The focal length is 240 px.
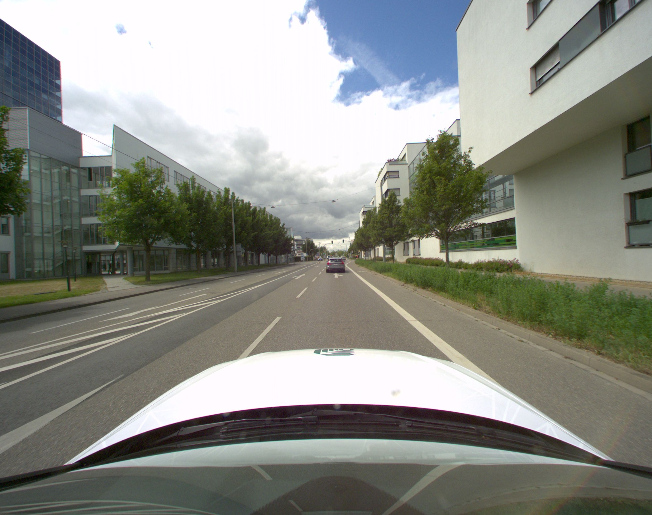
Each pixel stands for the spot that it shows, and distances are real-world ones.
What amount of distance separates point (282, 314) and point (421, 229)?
8.24 meters

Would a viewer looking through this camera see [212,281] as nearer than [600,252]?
No

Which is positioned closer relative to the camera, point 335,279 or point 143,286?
point 335,279

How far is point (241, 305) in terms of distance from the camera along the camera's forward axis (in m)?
7.99

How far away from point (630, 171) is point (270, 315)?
50.3 feet

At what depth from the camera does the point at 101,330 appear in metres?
5.99

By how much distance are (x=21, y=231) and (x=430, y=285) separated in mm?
41326

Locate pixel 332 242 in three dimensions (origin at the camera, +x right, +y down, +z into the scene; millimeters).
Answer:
(673, -4202, 74455)

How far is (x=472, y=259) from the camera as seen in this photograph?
2213cm

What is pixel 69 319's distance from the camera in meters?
7.76

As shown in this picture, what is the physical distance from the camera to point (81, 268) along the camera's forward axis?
1245 inches

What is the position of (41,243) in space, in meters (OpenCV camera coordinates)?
(-33.91, -1.46, 28.58)

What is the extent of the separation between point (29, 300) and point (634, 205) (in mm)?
27225

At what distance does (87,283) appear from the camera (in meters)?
20.0

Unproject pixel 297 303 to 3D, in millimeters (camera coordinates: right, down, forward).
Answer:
(-1092, 1541, 8052)

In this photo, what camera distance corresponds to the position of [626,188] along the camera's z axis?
33.4 feet

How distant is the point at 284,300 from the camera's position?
28.0 feet

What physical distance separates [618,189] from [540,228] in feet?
13.9

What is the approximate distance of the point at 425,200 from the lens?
10766 mm

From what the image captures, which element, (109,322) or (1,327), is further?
(1,327)

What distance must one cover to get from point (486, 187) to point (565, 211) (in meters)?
6.06

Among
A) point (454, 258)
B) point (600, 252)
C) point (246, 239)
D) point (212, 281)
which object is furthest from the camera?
point (246, 239)

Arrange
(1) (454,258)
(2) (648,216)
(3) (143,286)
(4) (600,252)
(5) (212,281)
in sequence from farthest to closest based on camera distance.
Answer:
(1) (454,258) > (5) (212,281) > (3) (143,286) > (4) (600,252) > (2) (648,216)
